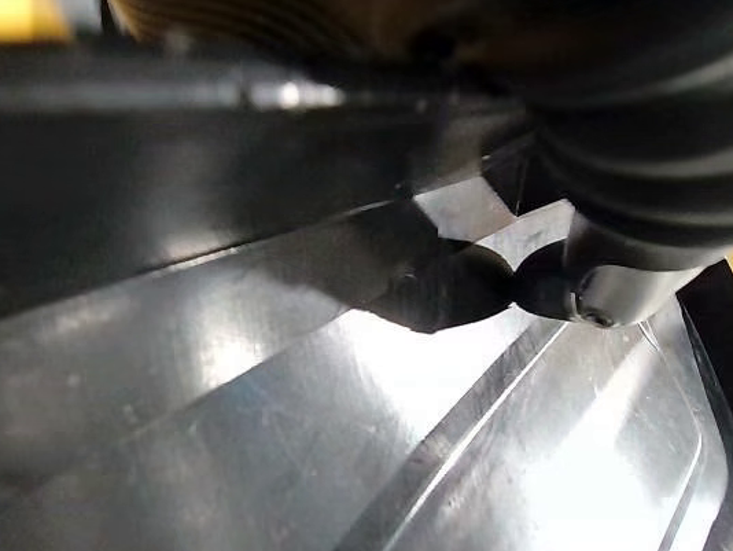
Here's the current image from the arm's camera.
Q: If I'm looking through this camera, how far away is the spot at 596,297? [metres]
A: The spot at 596,297 lies at roughly 0.095 m from the camera.
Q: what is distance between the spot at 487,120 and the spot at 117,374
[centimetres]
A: The real-world distance between the spot at 487,120 and the spot at 117,374 is approximately 9.9 cm.
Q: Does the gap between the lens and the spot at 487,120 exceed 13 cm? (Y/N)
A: N
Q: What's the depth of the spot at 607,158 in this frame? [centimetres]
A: The camera sees the spot at 607,158 at a depth of 6.3 cm.
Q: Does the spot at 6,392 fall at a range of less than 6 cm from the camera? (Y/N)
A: N
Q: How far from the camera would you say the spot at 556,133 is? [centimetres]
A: Relative to the camera, the spot at 556,133 sits at a depth of 6.3 cm.
